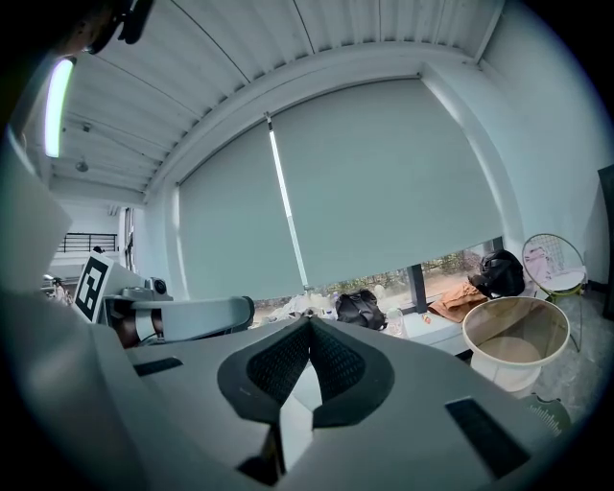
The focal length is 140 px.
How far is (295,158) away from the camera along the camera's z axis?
3.724 ft

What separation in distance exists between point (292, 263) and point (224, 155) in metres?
1.490

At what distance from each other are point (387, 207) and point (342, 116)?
0.917m

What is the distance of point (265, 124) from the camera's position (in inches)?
48.48

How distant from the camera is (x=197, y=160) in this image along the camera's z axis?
1.453m

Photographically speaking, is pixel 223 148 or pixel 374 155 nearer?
pixel 374 155

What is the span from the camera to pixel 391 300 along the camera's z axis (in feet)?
3.924

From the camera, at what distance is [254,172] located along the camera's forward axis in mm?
1247

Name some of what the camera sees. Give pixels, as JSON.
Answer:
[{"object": "beige basket", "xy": [518, 337]}]

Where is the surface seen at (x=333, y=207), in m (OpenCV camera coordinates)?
(0.169, -0.288, 1.050)

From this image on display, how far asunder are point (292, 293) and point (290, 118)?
1.659 metres

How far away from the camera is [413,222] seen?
89.2cm

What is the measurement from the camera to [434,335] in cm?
65.9

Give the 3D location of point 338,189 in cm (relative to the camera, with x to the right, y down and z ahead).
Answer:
(20.7, -42.9, 103.9)

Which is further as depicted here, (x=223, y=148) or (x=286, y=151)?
(x=223, y=148)

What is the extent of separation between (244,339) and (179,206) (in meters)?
2.499

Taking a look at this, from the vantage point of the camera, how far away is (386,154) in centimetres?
93.2

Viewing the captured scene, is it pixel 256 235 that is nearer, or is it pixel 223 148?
pixel 256 235
